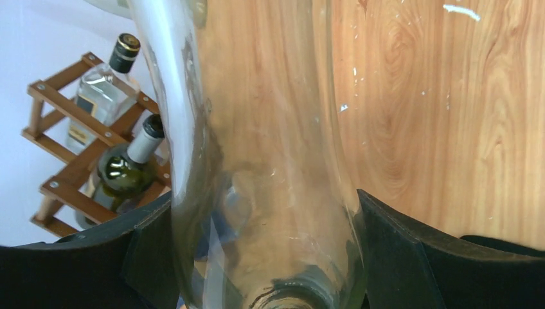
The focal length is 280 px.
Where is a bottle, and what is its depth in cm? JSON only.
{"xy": [121, 178], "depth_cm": 35.4}
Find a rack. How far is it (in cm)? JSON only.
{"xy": [59, 189], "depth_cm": 33.9}
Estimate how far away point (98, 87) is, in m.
0.41
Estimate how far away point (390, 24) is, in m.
0.28
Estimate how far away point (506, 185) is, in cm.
22.2
